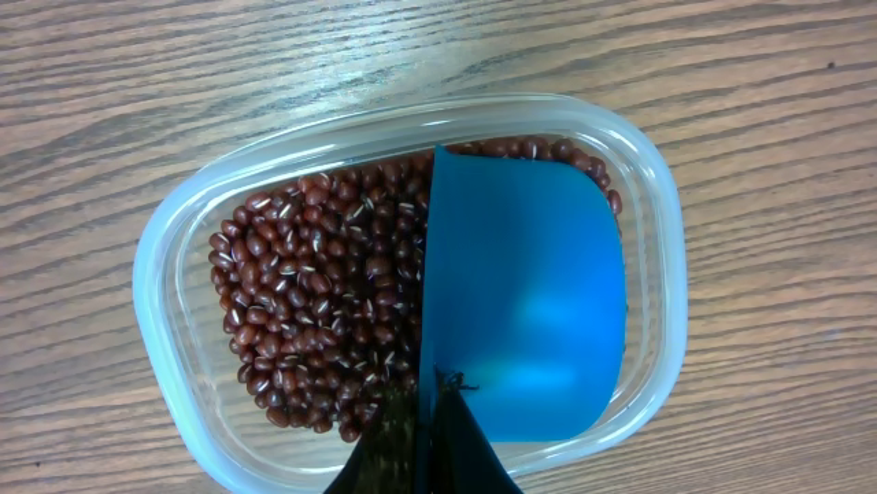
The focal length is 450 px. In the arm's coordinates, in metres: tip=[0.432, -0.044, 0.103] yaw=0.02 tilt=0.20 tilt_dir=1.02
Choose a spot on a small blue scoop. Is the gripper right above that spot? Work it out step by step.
Small blue scoop: at (528, 301)
Spot straight below the gripper: (417, 310)
Error right in the picture ≈ 0.024 m
Error up in the picture ≈ 0.019 m
Picture right, in the arm's axes = (cos(yaw), sin(yaw)) = (cos(0.02), sin(0.02)) = (1.000, 0.020)
Picture up, in the arm's axes = (-sin(yaw), cos(yaw)) = (-0.020, 1.000)
Move = error right × picture right + error up × picture up = 0.024 × (1.000, 0.020) + 0.019 × (-0.020, 1.000) = (0.024, 0.019) m
Target = tip + move = (0.432, -0.044) + (0.024, 0.019) = (0.456, -0.025) m
Distance to move = √(0.024² + 0.019²) = 0.031 m
Lined up (within 0.02 m)? 0.031 ≥ 0.02, so no
